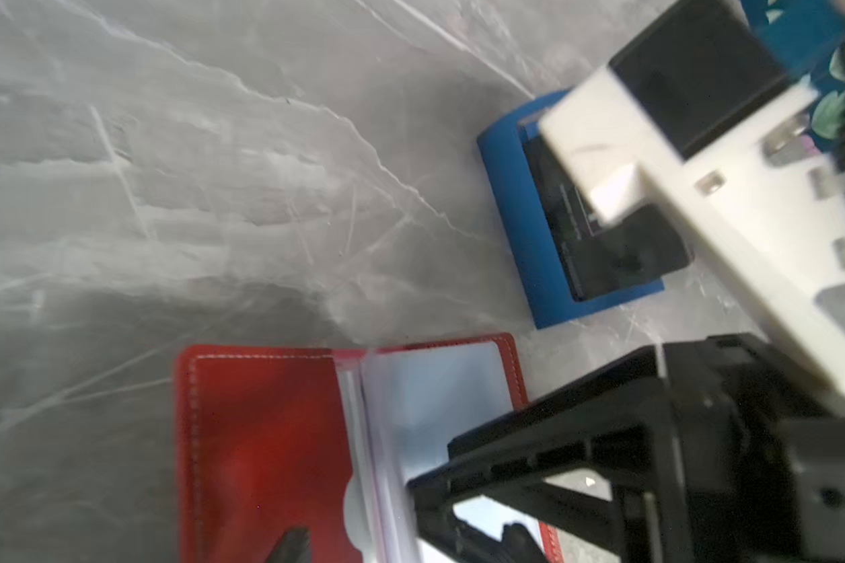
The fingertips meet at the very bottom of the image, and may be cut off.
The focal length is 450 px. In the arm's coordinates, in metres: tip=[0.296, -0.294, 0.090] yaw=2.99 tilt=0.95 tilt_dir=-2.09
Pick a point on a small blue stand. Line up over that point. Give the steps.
Small blue stand: pixel (517, 213)
Going straight down, the gripper lands at: (306, 528)
Offset right in the image ≈ 0.094 m
Offset up in the image ≈ 0.137 m
Image right, in the arm's axes = (cos(yaw), sin(yaw)) = (cos(2.99), sin(2.99)) = (-0.989, 0.151)
Image up, in the arm's axes = (-sin(yaw), cos(yaw)) = (-0.151, -0.989)
Move = offset right × image right + offset up × image up = 0.094 × (-0.989, 0.151) + 0.137 × (-0.151, -0.989) = (-0.114, -0.121) m
Target = tip + move = (0.296, -0.294) + (-0.114, -0.121) = (0.182, -0.415) m
Length of the move = √((-0.114)² + (-0.121)²) = 0.166 m
Lined up to begin with (within 0.02 m)? 0.166 ≥ 0.02, so no
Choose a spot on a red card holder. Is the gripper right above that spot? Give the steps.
Red card holder: pixel (264, 430)
Going straight down, the gripper lands at: (306, 528)
Offset right in the image ≈ -0.019 m
Offset up in the image ≈ 0.030 m
Image right, in the arm's axes = (cos(yaw), sin(yaw)) = (cos(2.99), sin(2.99)) = (-0.989, 0.151)
Image up, in the arm's axes = (-sin(yaw), cos(yaw)) = (-0.151, -0.989)
Move = offset right × image right + offset up × image up = -0.019 × (-0.989, 0.151) + 0.030 × (-0.151, -0.989) = (0.014, -0.033) m
Target = tip + move = (0.296, -0.294) + (0.014, -0.033) = (0.310, -0.327) m
Length of the move = √(0.014² + (-0.033)²) = 0.036 m
Lined up (within 0.02 m)? 0.036 ≥ 0.02, so no
